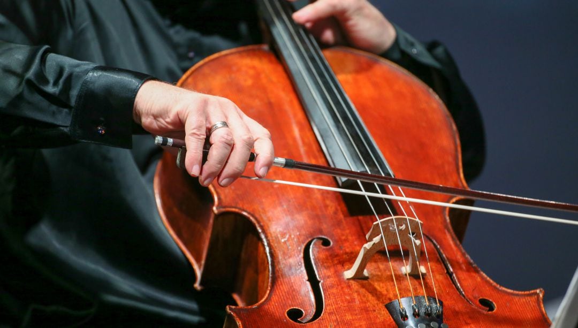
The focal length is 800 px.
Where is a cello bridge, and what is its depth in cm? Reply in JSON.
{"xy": [390, 239], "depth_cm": 92.9}
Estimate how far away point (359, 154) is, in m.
1.04
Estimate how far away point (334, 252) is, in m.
0.94
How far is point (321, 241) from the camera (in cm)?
96.1
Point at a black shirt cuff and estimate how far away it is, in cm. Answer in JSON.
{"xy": [106, 107], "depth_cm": 98.9}
